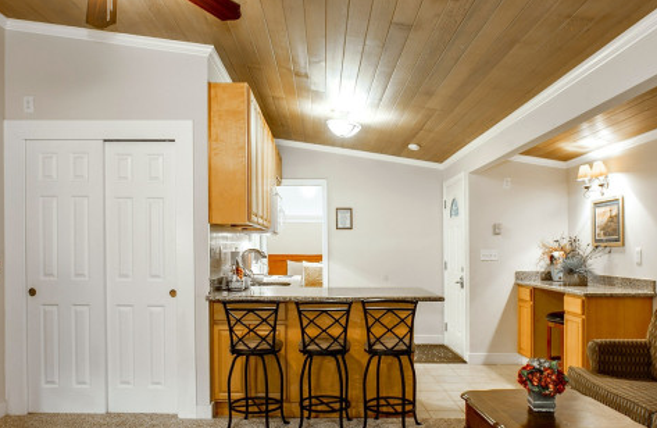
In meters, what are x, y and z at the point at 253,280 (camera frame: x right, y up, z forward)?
(-0.78, -0.68, 5.02)

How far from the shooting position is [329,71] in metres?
4.02

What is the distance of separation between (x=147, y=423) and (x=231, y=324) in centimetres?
99

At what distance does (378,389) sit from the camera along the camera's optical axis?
3.76m

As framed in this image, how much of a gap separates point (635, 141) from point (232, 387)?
4243mm

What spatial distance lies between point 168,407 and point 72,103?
2487mm

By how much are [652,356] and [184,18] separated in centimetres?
391

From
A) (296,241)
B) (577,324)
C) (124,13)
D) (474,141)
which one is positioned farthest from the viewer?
(296,241)

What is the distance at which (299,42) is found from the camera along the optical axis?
11.6 feet

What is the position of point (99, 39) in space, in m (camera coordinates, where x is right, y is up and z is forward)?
(-1.78, 1.33, 3.84)

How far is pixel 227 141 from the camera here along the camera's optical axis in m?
3.90

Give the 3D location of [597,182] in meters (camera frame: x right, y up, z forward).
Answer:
(2.67, 0.28, 5.48)

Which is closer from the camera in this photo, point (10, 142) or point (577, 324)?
point (10, 142)

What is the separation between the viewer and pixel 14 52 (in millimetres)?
3767

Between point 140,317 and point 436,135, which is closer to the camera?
point 140,317

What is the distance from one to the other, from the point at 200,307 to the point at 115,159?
4.38 feet

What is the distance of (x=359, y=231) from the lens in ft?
23.1

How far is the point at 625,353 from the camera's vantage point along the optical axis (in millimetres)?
3598

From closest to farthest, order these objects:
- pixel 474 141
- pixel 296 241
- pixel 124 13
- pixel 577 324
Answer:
pixel 124 13 → pixel 577 324 → pixel 474 141 → pixel 296 241

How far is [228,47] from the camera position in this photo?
12.8 ft

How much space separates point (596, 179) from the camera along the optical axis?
5.49 m

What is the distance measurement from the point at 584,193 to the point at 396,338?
3303 millimetres

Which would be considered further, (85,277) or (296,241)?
(296,241)
